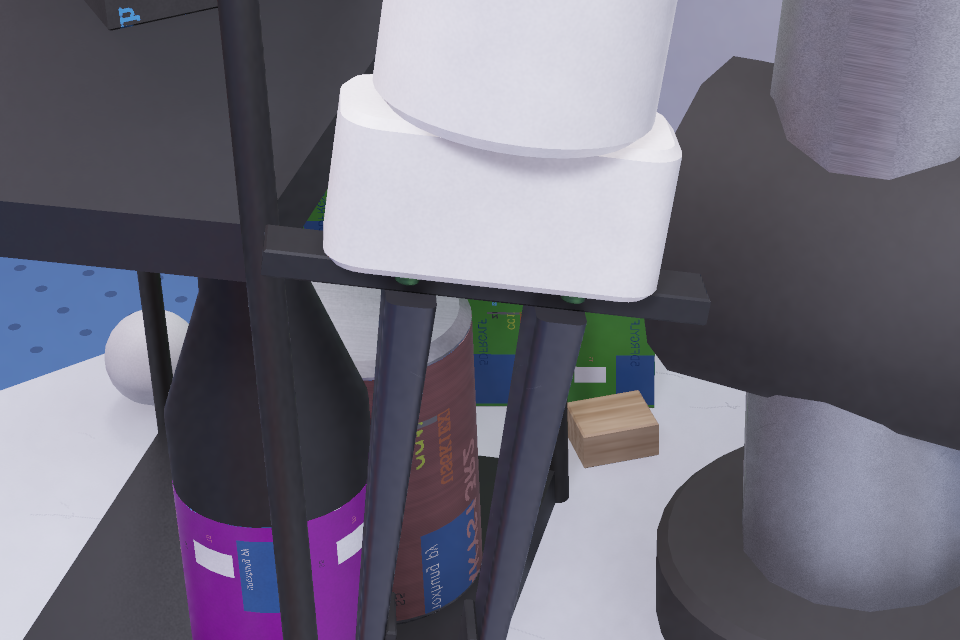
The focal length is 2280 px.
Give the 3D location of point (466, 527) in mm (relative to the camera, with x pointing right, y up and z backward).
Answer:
(-5, -72, -793)

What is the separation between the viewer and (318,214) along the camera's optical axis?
2.942ft

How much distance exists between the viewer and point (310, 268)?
46.3 centimetres

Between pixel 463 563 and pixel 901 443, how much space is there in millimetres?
163

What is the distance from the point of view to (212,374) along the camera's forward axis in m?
0.642

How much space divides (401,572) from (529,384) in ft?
1.050

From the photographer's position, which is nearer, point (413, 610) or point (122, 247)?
point (122, 247)

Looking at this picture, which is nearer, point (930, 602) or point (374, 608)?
point (374, 608)

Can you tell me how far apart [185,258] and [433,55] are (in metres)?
0.112

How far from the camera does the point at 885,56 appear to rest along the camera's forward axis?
0.678m

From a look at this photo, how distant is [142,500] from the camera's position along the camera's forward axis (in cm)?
86.6

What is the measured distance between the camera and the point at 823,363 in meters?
0.706

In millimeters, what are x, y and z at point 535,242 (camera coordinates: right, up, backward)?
(11, 15, -455)

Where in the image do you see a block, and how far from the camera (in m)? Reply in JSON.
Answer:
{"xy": [612, 429], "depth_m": 0.894}

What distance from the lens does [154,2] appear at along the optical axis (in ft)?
1.982

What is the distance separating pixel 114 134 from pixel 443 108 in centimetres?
14.4

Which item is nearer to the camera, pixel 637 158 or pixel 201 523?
pixel 637 158

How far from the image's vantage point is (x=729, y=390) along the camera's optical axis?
37.14 inches
